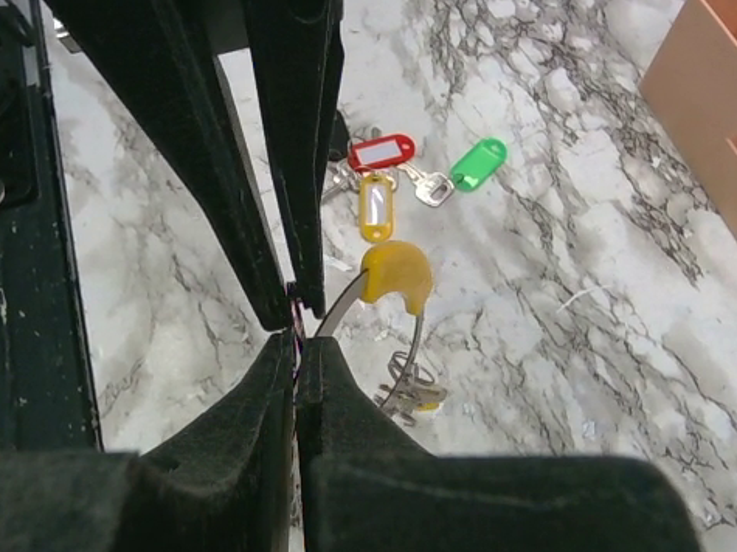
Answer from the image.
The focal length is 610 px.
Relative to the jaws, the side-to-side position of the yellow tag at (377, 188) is four centimetres right.
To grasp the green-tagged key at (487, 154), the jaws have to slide right.
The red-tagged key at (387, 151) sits thirty centimetres from the gripper's fingertips.
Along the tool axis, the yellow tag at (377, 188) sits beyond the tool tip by twenty-two centimetres.
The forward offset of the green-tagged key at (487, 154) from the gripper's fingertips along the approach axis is twenty-five centimetres.
